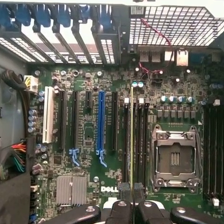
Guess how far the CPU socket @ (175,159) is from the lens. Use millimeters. 289 millimeters
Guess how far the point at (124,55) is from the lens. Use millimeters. 298 millimeters
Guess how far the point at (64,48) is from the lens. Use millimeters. 248 millimeters
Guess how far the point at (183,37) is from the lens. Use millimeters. 242 millimeters
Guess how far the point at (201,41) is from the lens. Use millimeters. 251 millimeters
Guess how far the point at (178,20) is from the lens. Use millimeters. 202 millimeters
